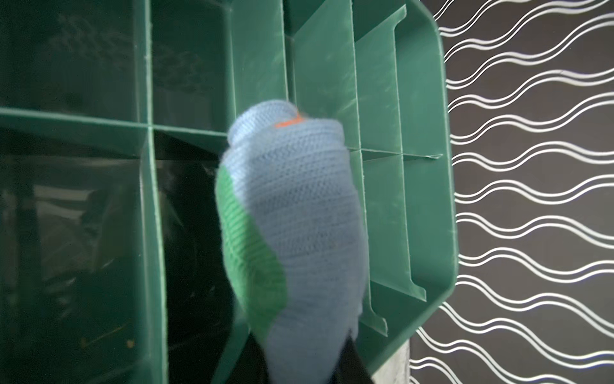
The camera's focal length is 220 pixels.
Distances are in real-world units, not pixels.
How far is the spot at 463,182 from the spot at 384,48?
9.3 inches.

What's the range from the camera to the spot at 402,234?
7.0 inches.

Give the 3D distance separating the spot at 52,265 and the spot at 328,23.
8.2 inches.

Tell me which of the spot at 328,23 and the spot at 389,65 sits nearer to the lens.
The spot at 328,23.

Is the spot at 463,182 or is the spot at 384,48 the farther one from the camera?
The spot at 463,182.

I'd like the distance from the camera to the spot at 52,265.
4.0 inches.

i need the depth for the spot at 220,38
5.8 inches.

